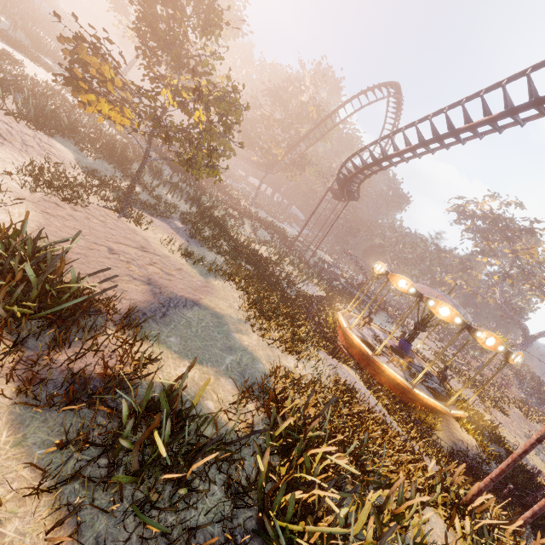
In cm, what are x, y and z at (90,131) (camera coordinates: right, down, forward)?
(-1032, -800, 1546)

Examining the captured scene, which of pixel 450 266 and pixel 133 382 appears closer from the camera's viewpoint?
pixel 133 382

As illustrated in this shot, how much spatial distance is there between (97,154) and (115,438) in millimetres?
14584

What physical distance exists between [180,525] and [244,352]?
403 cm

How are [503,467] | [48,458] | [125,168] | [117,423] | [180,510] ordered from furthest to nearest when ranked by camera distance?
[125,168], [503,467], [117,423], [180,510], [48,458]

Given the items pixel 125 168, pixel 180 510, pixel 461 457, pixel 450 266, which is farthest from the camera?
pixel 450 266

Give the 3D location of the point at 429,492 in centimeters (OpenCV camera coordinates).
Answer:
(366, 513, 635)

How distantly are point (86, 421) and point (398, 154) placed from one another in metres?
20.0

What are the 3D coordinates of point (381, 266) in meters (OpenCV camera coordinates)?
(5.73, -0.34, 14.38)

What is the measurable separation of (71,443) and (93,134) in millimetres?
17393

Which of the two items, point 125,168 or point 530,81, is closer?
point 530,81

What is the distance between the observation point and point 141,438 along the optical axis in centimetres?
323

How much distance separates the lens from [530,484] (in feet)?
41.9

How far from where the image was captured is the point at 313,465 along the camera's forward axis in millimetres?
4754

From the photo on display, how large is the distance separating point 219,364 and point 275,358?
208 cm

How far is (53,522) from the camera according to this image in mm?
2691

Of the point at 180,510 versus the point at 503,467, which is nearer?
the point at 180,510

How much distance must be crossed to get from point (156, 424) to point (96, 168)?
13108mm

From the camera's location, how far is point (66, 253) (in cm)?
592

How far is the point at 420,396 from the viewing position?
1184cm

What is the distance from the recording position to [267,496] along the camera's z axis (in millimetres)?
3787

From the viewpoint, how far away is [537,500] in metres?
12.6

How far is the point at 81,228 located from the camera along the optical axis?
7941 mm
